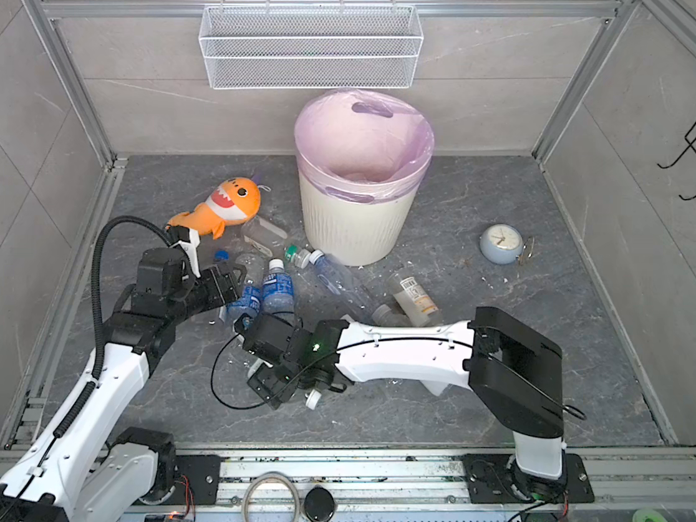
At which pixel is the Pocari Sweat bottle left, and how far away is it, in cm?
(249, 303), 89.2 cm
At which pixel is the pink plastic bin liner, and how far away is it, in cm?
(366, 146), 101.7 cm
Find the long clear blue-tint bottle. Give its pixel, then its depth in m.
(334, 274), 0.945 m
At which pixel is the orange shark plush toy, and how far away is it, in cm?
(234, 201), 101.7 cm
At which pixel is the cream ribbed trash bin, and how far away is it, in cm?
(338, 230), 90.4 cm
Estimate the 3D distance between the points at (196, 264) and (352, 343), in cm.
29.3
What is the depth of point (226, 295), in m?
0.733
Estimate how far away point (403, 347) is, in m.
0.535
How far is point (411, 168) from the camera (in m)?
0.799
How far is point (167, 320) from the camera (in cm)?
62.2
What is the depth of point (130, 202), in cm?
113.5
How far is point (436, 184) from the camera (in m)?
1.175
